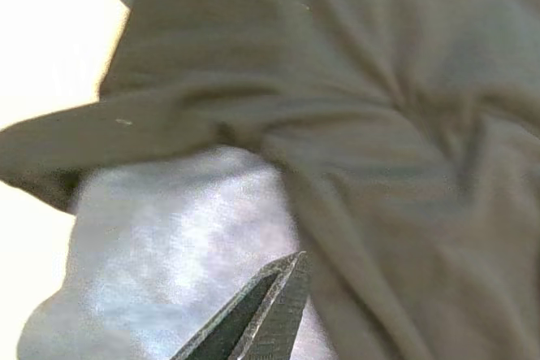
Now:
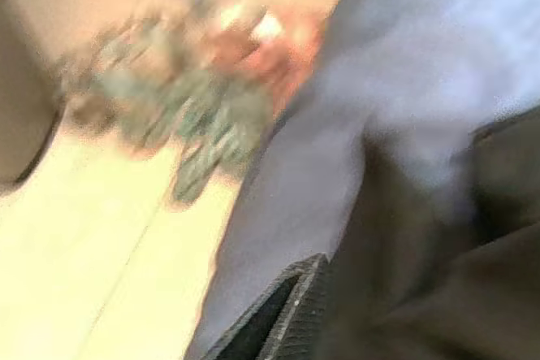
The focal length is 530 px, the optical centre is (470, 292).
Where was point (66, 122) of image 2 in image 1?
out of view
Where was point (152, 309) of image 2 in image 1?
[8, 69]
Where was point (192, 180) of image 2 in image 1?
out of view
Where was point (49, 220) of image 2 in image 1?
out of view
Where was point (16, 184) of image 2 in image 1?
out of view
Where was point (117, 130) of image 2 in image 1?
out of view
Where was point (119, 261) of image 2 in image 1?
out of view
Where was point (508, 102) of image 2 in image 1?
out of view
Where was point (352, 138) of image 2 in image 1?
out of view
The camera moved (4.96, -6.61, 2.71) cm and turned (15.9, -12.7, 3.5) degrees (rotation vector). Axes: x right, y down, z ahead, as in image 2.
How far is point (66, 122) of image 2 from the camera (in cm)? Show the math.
Match in image 1: out of view, so can't triangulate
Depth by eye ≈ 83.3 cm
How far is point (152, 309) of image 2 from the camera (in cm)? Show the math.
Match in image 1: (8, 69)
Lens distortion: too large to triangulate
Depth by eye ≈ 75.9 cm
